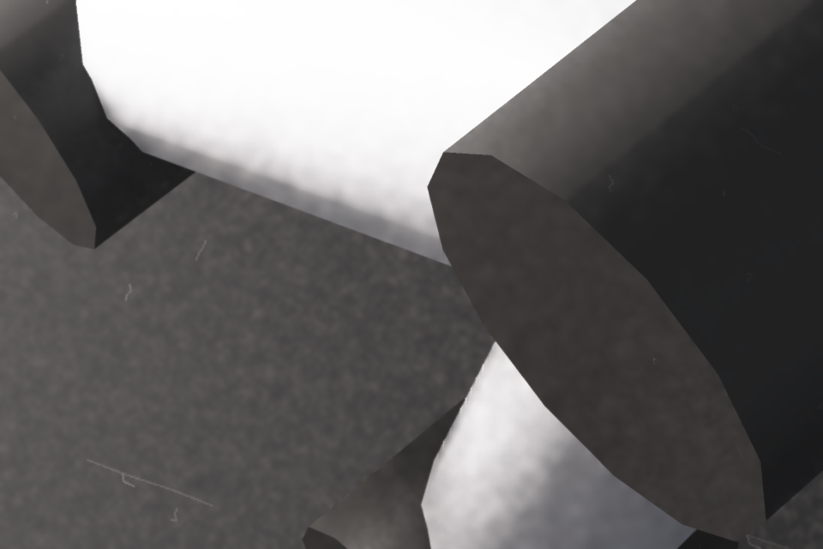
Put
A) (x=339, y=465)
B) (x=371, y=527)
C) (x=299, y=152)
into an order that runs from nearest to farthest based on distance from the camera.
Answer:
(x=299, y=152) < (x=371, y=527) < (x=339, y=465)

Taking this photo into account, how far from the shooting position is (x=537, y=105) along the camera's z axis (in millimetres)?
443

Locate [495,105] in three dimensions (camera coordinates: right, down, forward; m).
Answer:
(0.016, -0.032, 0.488)

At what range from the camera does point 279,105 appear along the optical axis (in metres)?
0.56

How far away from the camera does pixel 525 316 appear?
0.47m

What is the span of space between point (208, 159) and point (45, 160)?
0.07 m

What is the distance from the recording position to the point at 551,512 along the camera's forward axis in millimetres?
594

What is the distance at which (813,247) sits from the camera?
0.42 m

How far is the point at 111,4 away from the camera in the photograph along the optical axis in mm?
624

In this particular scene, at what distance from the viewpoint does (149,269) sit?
946 mm

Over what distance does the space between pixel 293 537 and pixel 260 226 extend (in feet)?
0.41

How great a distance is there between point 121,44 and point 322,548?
0.19m

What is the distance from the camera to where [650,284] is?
0.41m

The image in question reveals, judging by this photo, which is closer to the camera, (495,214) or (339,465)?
(495,214)

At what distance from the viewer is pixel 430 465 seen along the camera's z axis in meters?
0.73

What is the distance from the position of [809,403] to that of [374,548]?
0.30 meters

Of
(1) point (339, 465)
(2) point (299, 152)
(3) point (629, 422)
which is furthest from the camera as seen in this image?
(1) point (339, 465)

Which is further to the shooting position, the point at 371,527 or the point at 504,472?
the point at 371,527

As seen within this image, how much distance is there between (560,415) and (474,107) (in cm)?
6.1

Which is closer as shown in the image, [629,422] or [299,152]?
[629,422]

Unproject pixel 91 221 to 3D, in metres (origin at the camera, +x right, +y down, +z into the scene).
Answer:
(-0.082, -0.013, 0.658)

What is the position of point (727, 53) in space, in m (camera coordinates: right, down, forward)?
(0.053, -0.037, 0.434)

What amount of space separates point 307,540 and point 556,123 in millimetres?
337
